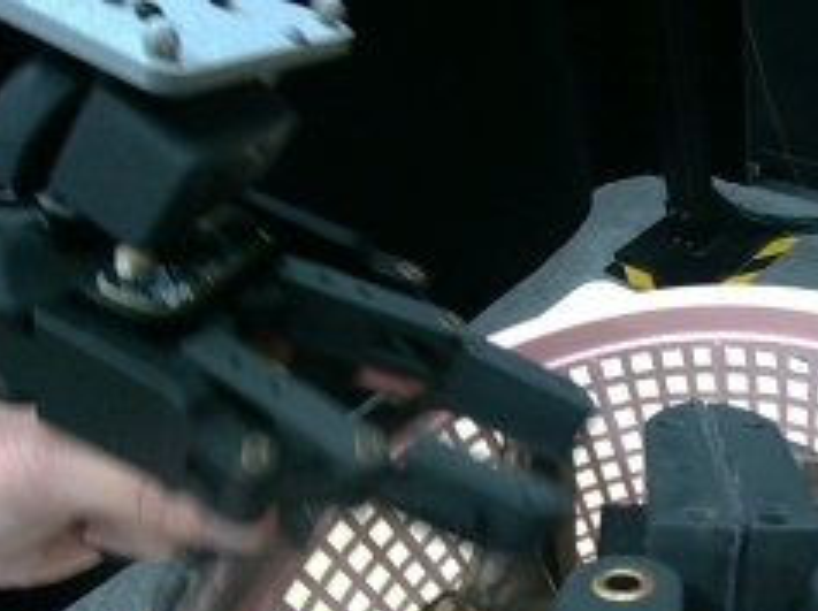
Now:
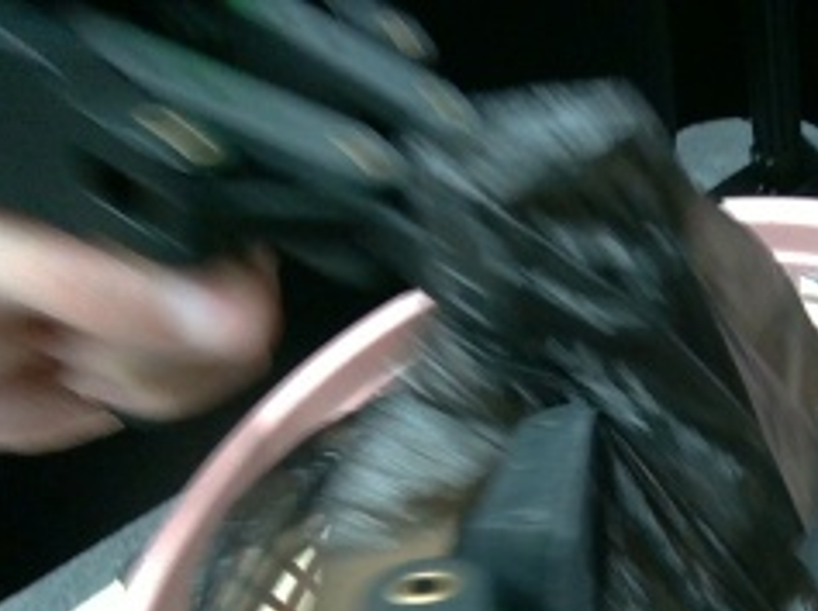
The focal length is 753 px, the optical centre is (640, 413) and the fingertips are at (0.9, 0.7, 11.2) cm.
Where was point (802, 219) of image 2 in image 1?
[756, 301]
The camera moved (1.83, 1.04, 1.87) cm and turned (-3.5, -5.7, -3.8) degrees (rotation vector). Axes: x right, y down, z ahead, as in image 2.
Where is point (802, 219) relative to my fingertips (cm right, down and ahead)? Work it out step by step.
In image 1: (756, 301)
Lens distortion: small
With the camera's turn undone = (756, 301) rotated by (3.5, 5.7, 3.8) degrees = (845, 261)
Disparity in x = 845 - 802 = 43 px
Pixels from centre = 845 - 640 = 205 px
Depth = (focal length * move right - pixels from centre * move ahead) / disparity = (753 * 1.83 - 205 * 1.87) / 43 = (1377.99 - 383.35) / 43 = 994.64 / 43 = 23.1 cm
Right of the camera = (x - centre x) * depth / focal length = (802 - 640) * 23.1 / 753 = 5.0 cm
Down from the camera = (y - centre y) * depth / focal length = (219 - 413) * 23.1 / 753 = -6.0 cm
From the fingertips = (right, down, depth) - fingertips = (5.0, -6.0, 23.1) - (0.9, 0.7, 11.2) = (4.1, -6.7, 11.9) cm
Between the fingers? no
